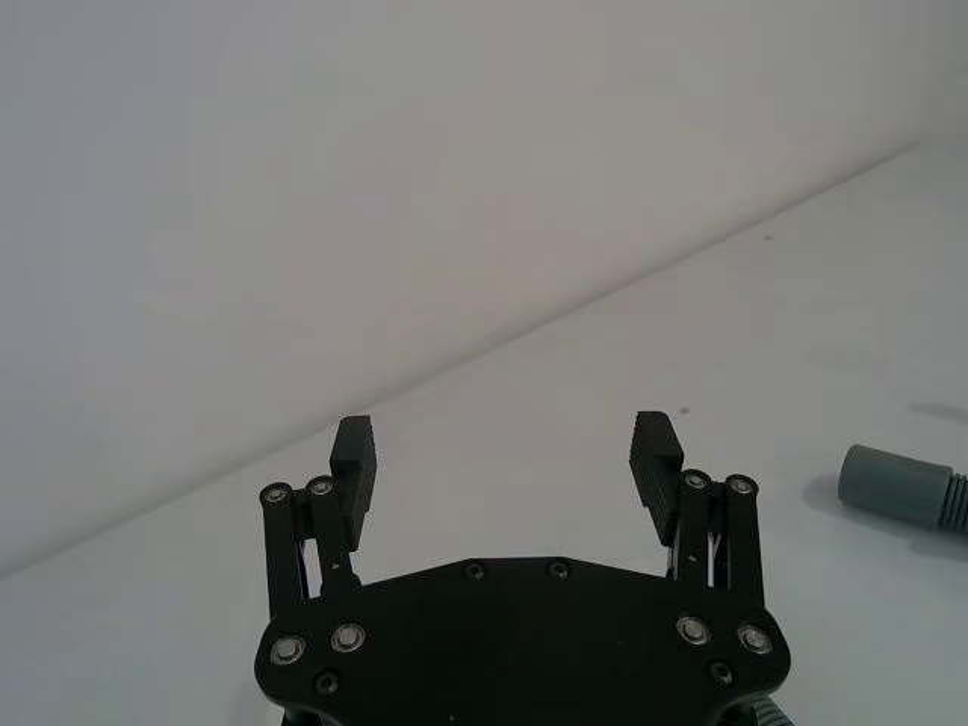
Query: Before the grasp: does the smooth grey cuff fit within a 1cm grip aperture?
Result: no
